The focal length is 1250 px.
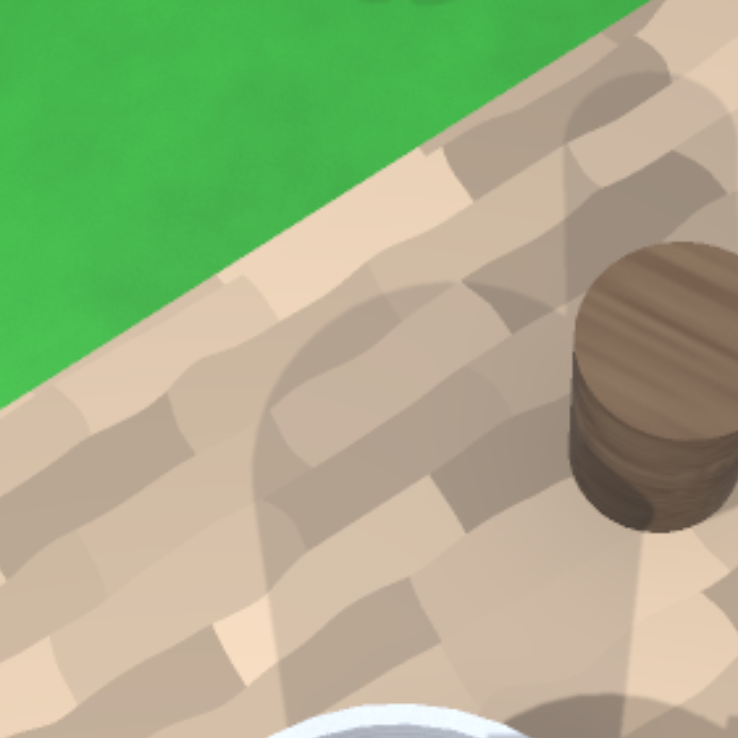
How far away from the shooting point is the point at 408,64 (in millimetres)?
364

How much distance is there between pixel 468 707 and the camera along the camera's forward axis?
0.299m

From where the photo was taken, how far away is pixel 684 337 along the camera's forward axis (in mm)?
244

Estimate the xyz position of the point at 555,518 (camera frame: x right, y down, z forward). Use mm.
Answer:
(46, 37, 312)

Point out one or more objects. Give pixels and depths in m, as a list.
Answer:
- cylinder (673, 382): 0.242 m

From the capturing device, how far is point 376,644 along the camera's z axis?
0.307m

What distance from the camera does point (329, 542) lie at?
317 mm

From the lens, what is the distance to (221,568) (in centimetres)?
31.8

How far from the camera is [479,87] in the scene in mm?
358

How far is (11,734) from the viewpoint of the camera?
310 mm
